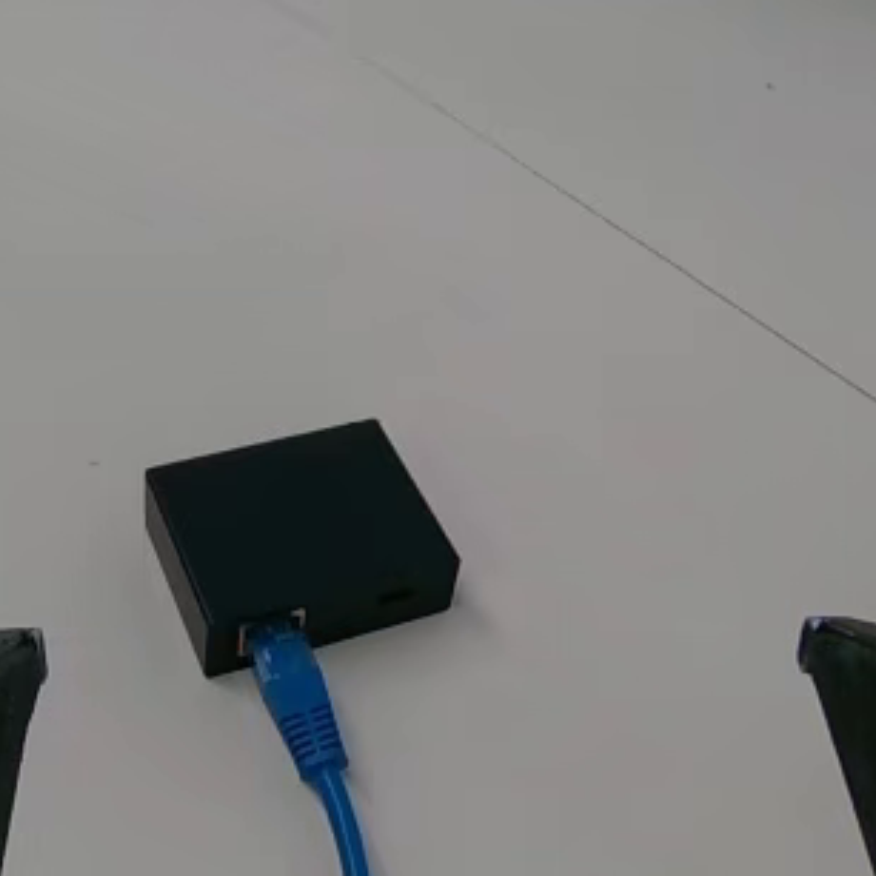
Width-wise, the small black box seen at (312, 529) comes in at 5.6 centimetres.
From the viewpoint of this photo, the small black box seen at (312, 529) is 22.8 centimetres away.
